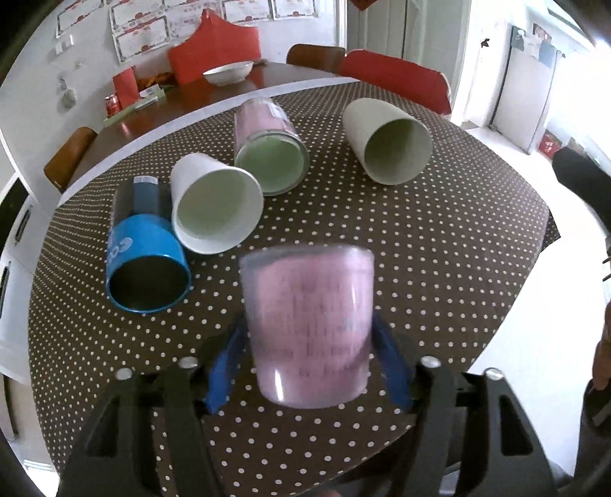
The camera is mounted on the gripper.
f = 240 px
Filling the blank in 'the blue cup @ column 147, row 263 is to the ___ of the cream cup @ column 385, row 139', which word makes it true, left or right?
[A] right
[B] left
B
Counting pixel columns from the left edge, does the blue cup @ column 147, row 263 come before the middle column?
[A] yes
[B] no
A
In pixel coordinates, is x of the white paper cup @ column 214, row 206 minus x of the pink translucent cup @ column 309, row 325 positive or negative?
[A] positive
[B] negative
B
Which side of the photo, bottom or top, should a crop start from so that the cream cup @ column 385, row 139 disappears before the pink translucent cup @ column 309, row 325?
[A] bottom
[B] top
B
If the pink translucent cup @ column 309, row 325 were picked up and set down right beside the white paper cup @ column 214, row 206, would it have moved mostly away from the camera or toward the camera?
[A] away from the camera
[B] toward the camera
A
